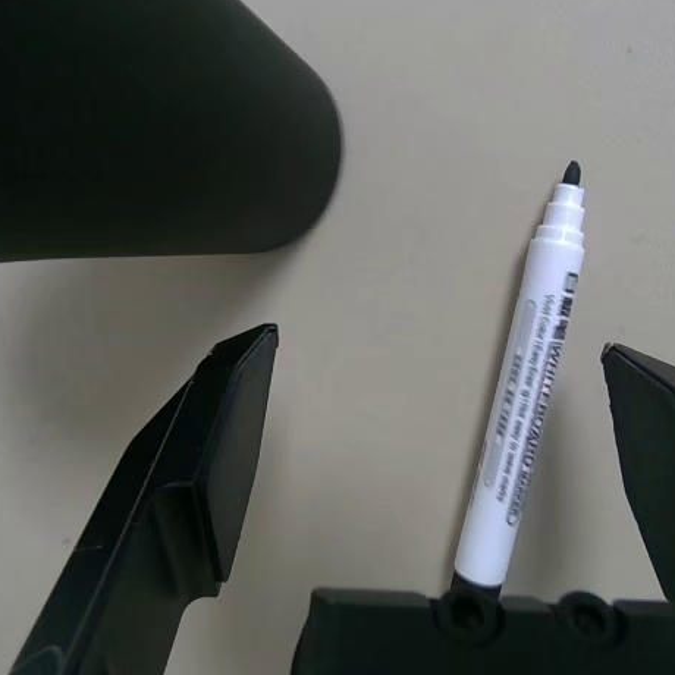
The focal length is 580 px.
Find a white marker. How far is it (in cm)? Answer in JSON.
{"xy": [555, 256], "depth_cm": 14.5}
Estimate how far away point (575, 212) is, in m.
0.146
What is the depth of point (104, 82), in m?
0.081
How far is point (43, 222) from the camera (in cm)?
8.7
